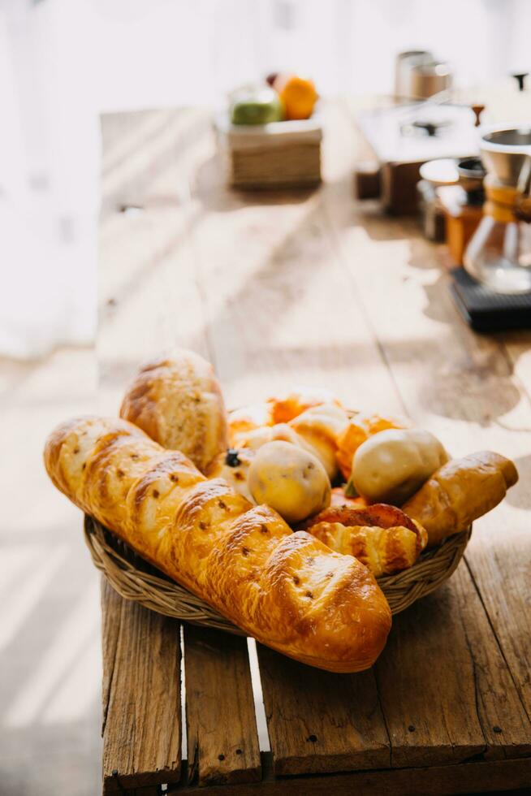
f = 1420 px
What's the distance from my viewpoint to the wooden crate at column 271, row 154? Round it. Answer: 2.5 metres
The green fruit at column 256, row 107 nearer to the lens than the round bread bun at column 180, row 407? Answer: Nope
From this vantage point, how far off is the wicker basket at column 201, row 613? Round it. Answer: 1.4 metres
